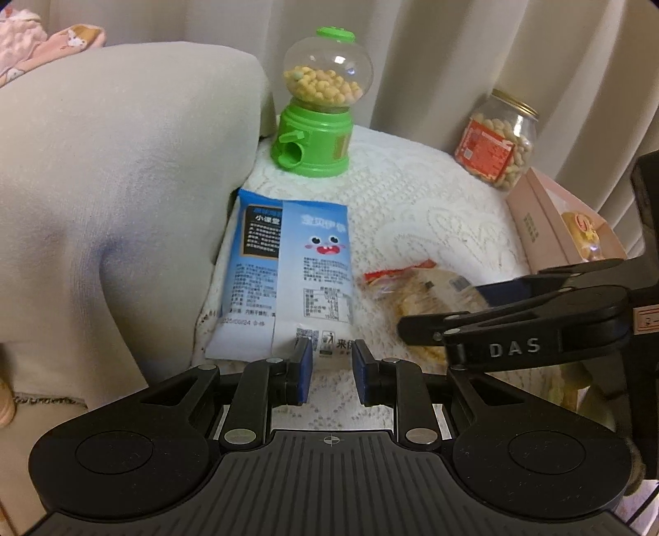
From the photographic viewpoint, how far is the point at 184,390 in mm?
81

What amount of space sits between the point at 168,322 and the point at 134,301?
0.106 ft

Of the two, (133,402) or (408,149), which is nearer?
(133,402)

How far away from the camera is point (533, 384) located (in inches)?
7.56

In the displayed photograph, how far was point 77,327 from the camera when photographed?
0.231ft

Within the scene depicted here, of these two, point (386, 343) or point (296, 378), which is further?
point (386, 343)

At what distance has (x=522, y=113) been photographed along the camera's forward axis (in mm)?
350

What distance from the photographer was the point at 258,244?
202mm

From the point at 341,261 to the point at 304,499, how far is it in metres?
0.18

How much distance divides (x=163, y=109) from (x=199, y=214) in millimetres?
64

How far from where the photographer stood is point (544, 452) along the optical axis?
0.154ft

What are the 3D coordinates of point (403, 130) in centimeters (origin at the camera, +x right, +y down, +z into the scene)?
(11.2, -22.7, 44.2)

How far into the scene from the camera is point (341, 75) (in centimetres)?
23.7

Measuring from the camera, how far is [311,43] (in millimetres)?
217

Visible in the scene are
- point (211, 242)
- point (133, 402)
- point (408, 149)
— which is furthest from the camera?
point (408, 149)

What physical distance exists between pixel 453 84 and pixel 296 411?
1.494ft

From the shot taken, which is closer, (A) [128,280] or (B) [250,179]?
(A) [128,280]

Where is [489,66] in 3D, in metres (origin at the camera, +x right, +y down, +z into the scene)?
(0.237, -0.314, 0.345)

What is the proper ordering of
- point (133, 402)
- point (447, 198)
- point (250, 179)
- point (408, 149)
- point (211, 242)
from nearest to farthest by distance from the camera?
point (133, 402), point (211, 242), point (250, 179), point (447, 198), point (408, 149)

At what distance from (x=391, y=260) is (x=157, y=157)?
7.56 inches

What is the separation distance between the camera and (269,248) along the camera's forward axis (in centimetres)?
20.3

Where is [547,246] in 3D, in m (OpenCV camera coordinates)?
(0.237, -0.031, 0.281)

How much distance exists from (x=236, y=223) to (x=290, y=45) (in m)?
0.29
